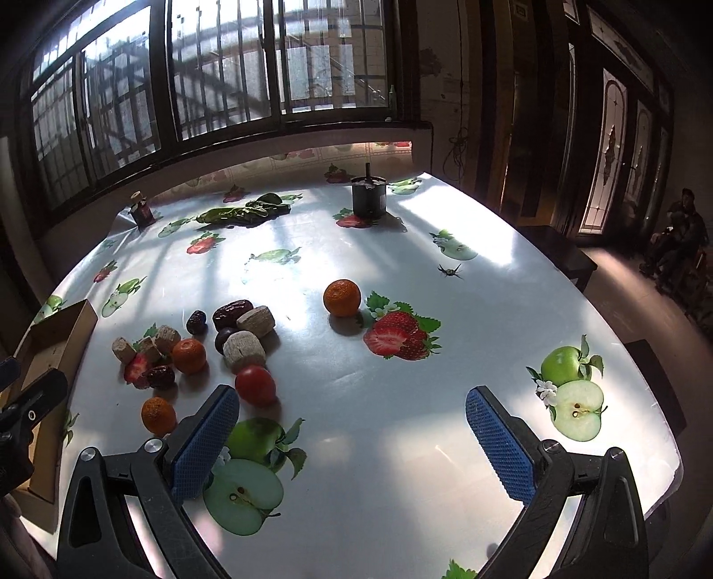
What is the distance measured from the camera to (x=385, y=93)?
1.108m

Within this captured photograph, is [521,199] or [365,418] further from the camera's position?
[521,199]

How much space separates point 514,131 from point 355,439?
52.51 inches

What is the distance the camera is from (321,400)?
0.197 metres

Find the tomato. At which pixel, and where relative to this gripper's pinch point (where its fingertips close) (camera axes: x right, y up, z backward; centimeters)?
(255, 384), offset (-6.9, -1.7, -4.8)

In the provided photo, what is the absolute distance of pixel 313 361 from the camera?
0.738 ft

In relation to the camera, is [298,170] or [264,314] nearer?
[264,314]

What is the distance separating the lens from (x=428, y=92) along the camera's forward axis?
3.341 ft

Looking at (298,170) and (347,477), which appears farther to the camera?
(298,170)

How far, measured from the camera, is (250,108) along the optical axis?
1.055 meters

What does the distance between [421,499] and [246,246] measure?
15.31 inches

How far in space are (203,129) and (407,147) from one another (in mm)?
1170

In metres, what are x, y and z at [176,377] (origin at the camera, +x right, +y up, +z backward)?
(-0.165, -0.065, -0.212)

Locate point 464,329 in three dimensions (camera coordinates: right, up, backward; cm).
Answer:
(10.5, -2.0, -24.1)

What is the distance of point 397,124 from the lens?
3.628ft

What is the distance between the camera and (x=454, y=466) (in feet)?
0.492

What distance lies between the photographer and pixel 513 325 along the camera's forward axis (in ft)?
0.777

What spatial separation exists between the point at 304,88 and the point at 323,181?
88.6 centimetres
